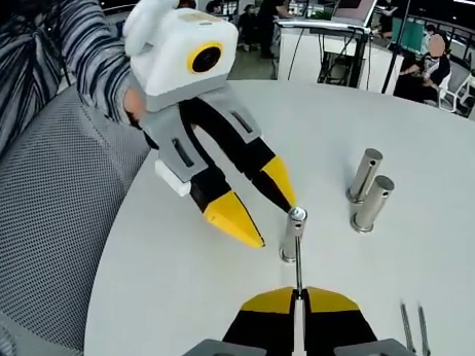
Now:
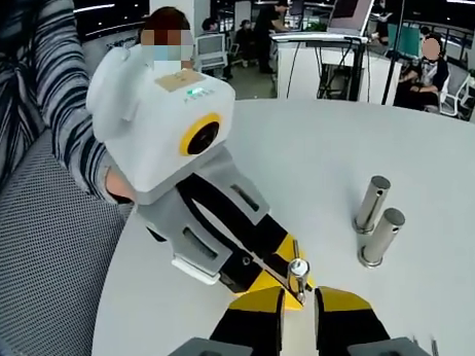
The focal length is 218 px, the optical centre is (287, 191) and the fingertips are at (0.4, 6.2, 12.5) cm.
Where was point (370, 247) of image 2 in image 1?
[362, 214]
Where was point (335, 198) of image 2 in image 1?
[331, 170]
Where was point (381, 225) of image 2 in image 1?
[372, 192]
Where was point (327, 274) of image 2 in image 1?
[321, 235]
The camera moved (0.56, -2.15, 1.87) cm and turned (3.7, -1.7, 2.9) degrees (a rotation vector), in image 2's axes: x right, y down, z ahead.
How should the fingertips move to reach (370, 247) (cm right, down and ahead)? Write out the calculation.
Same point in image 1: (362, 214)
Lens distortion: too large to triangulate
Estimated depth: about 18.6 cm
Right of the camera: about 7.6 cm
Down from the camera: about 5.1 cm
Offset = (right, down, depth) - fingertips = (7.6, 5.1, 18.6) - (0.4, 6.2, 12.5) = (7.2, -1.1, 6.1) cm
Between the fingers? no
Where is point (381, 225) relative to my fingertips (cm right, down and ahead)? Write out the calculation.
Same point in image 1: (372, 192)
Lens distortion: too large to triangulate
Estimated depth: about 16.8 cm
Right of the camera: about 7.7 cm
Down from the camera: about 2.8 cm
Offset = (right, down, depth) - fingertips = (7.7, 2.8, 16.8) - (0.4, 6.2, 12.5) = (7.3, -3.4, 4.3) cm
Between the fingers? no
